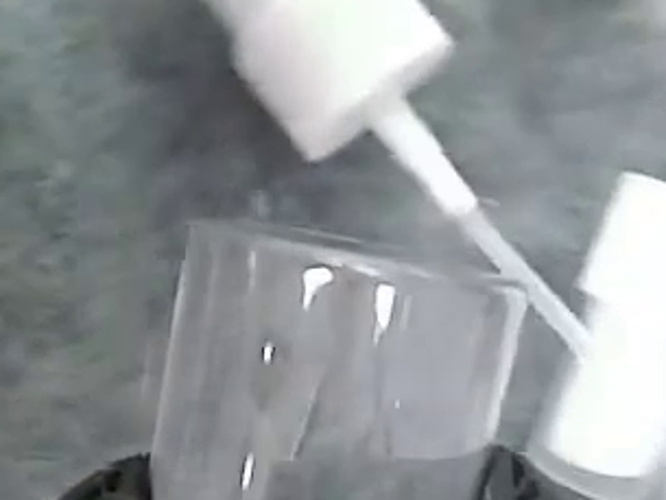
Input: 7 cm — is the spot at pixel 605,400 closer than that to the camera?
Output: Nope.
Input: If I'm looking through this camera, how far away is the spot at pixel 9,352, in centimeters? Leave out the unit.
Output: 15.2
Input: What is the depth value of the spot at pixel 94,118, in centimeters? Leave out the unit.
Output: 14.7
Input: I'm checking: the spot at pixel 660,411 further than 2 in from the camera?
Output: Yep.
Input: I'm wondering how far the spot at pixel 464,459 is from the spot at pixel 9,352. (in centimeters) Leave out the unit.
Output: 7.1
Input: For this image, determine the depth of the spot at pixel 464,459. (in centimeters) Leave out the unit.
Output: 13.2
